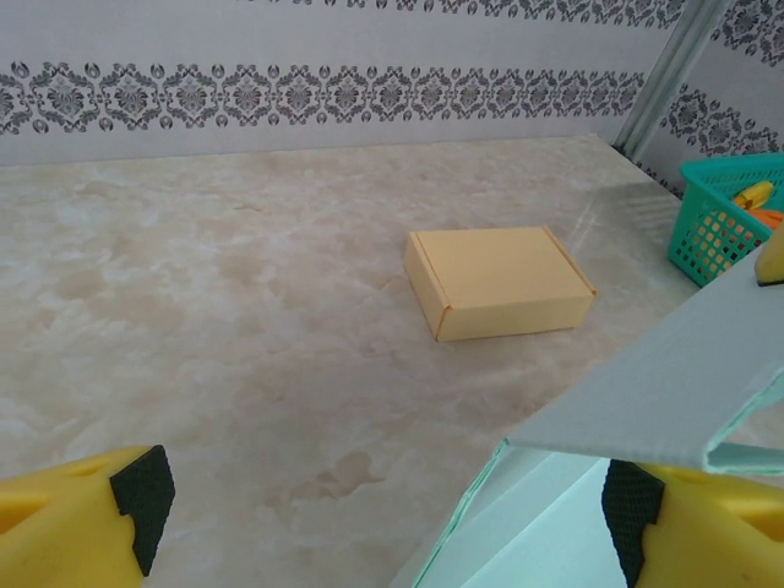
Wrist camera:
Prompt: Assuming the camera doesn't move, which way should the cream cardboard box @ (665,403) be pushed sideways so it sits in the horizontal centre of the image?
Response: Left.

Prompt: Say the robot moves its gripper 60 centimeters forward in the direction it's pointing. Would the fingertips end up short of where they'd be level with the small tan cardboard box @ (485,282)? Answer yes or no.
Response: No.

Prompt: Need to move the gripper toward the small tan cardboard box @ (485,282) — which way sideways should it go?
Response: Right.

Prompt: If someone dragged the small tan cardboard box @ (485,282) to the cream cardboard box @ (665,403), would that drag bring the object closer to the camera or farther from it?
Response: Closer.

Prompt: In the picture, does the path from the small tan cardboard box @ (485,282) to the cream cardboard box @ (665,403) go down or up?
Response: Down.

